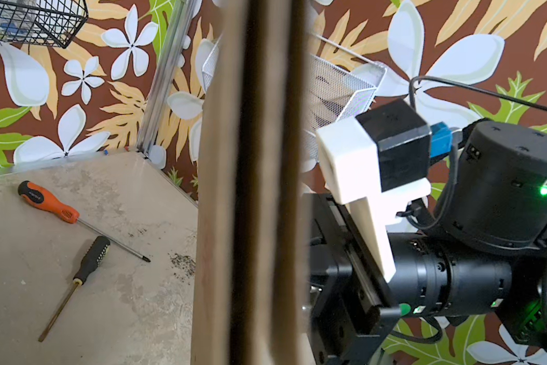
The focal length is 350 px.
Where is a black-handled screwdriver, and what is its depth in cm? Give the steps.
Pixel: (97, 251)
Opposite edges: (45, 338), (105, 237)
Span in the image = √((105 − 45)² + (338 − 237)²) = 117 px
Physical span ≈ 17.6 cm
Distance = focal length × physical span / span in the image = 350 × 17.6 / 117 = 52.6 cm
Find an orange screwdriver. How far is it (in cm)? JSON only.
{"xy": [35, 193], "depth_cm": 60.5}
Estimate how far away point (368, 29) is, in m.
0.583
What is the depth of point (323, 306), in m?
0.223
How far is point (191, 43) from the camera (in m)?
0.808
